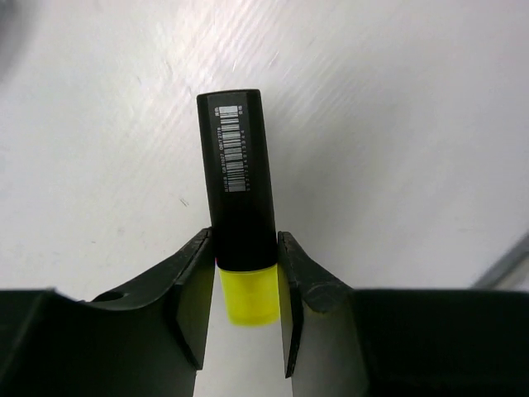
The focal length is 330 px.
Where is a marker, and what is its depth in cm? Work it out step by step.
Location: (230, 115)
Edge pixels: (227, 91), (254, 325)
Size in the image = √((254 − 227)² + (325 − 91)²) = 236 px
True size ≈ 10.0 cm
Distance = focal length × true size ÷ size in the image = 330 × 10.0 ÷ 236 = 14.0 cm
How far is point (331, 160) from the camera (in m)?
0.212
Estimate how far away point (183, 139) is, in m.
0.206
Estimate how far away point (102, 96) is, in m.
0.197
